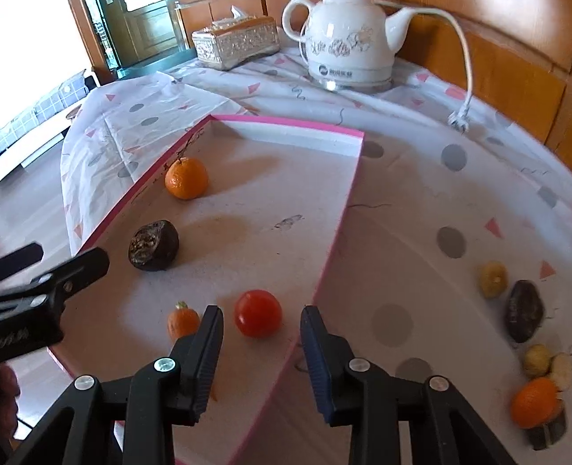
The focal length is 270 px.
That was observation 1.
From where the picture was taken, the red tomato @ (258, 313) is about 154 mm away.
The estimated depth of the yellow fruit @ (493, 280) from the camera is 165 mm.
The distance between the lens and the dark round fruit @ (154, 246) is 188 mm.
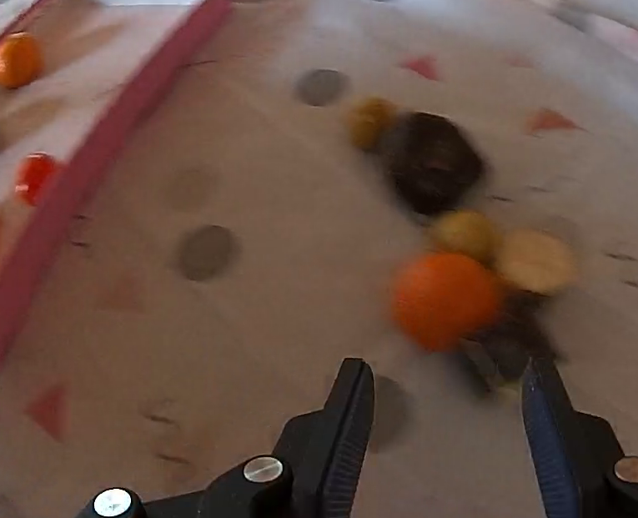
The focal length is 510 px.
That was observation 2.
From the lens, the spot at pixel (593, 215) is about 234 mm away.
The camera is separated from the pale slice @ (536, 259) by 198 mm.
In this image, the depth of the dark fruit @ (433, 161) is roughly 228 mm.
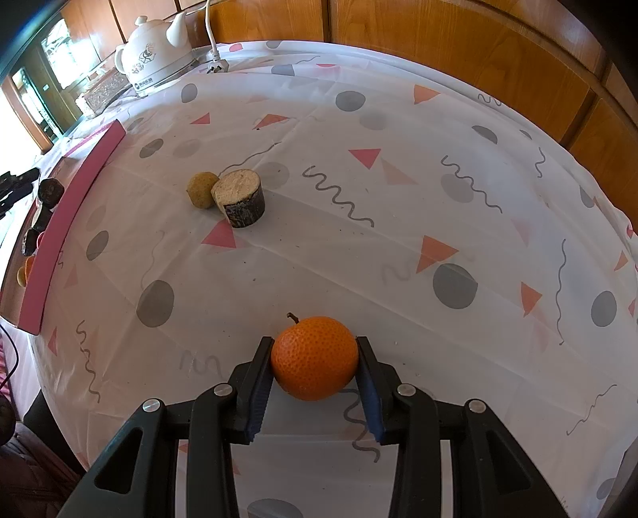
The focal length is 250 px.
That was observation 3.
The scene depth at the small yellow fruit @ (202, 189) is 147 mm.
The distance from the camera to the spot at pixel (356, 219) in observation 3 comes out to 154 mm.
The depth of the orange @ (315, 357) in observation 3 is 93 mm.
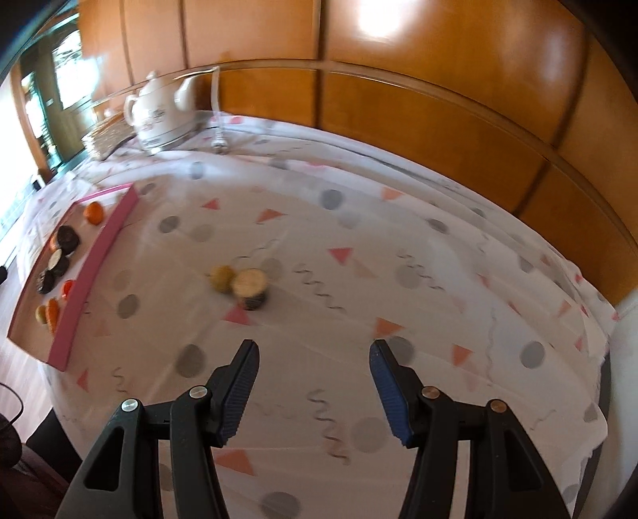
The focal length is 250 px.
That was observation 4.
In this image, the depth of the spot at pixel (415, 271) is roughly 261 mm.
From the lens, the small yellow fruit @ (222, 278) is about 221 mm away.
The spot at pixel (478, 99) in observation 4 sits 215 mm from the camera.
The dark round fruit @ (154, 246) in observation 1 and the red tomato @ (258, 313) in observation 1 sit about 97 mm from each other.
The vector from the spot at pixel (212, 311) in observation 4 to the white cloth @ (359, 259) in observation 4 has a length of 163 mm.
